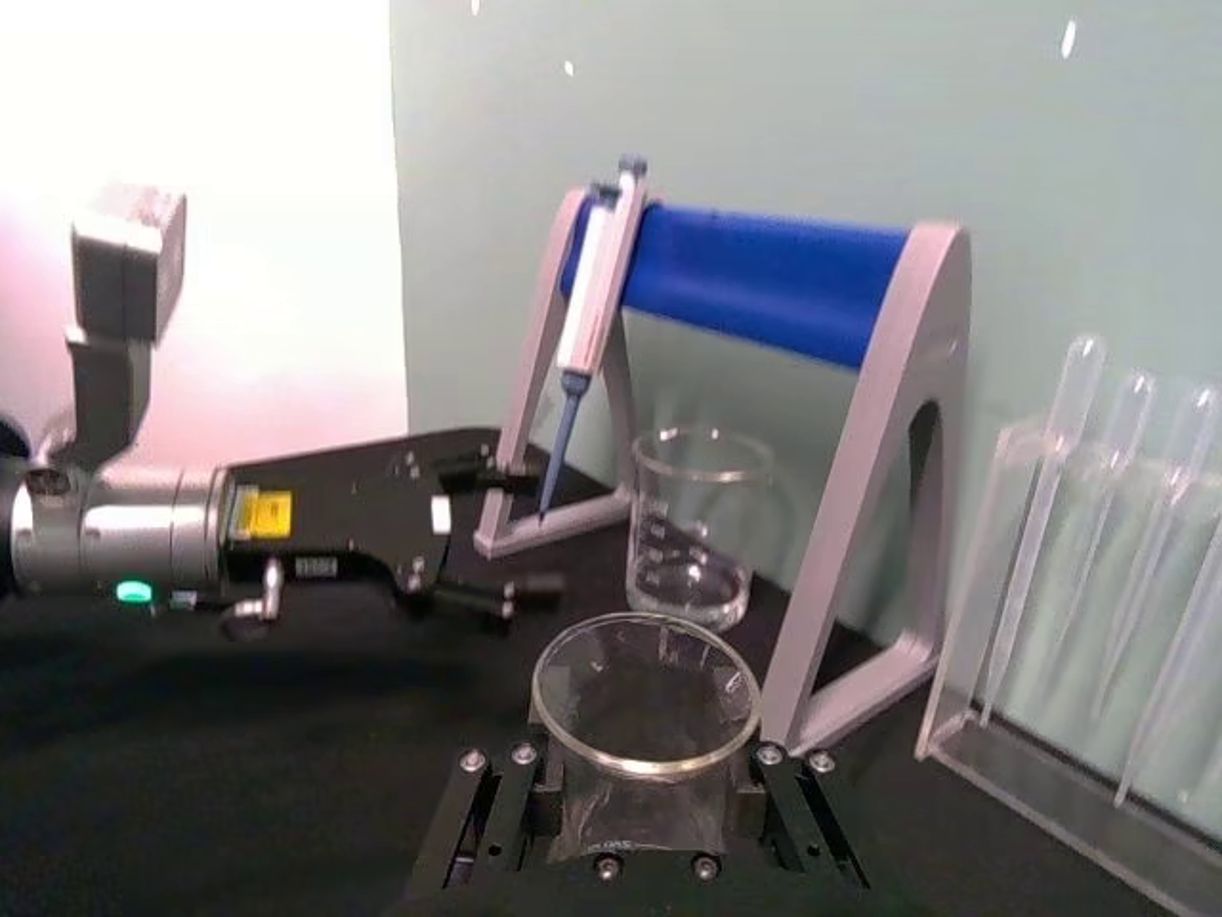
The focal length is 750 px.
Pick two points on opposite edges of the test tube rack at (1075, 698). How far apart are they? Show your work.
Actual size ≈ 23.6 cm
Edges: (1069, 348), (1069, 843)
Size in pixels = 843 - 348 = 495 px
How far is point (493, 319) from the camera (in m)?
0.867
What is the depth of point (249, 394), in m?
1.005
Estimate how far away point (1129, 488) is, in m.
0.320
